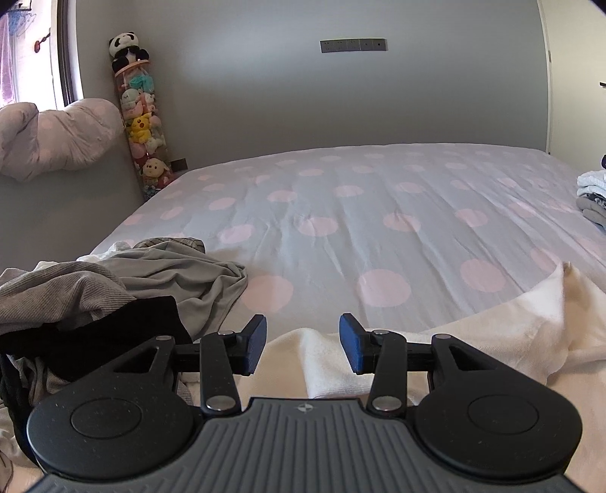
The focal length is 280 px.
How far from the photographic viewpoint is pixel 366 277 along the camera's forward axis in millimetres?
370

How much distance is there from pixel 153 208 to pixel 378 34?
68.91 inches

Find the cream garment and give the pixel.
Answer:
(474, 341)

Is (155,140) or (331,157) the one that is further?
(155,140)

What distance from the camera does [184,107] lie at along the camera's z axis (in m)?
1.701

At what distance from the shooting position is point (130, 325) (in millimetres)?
220

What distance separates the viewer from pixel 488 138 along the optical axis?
66.98 inches

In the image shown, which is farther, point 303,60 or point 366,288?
point 303,60

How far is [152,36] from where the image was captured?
1382 millimetres

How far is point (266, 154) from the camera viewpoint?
6.172 feet

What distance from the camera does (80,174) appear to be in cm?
121.5

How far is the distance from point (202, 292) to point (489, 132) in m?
2.248

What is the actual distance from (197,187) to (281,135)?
44.44 inches

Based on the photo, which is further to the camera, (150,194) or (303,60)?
(150,194)

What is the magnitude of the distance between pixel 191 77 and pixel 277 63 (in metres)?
0.615

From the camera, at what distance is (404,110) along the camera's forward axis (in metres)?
1.669

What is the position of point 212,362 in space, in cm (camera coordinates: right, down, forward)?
(-2.9, 3.4, 7.9)

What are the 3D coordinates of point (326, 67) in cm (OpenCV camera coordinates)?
(14.1, -121.0, 156.5)
